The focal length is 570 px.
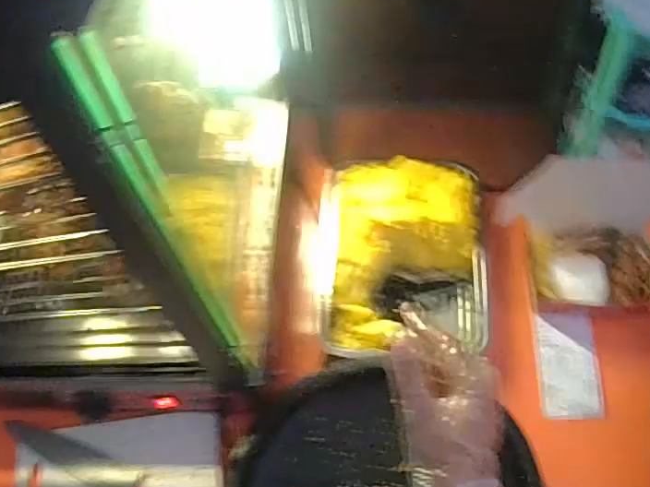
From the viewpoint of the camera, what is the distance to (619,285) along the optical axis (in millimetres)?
688

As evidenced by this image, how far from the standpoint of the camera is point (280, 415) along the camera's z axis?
623 mm

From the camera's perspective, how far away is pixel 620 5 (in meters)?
0.540

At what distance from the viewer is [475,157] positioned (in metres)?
1.130

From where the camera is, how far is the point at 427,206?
74.4 cm

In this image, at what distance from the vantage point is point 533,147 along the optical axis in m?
1.258

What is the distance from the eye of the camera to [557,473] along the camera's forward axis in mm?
610
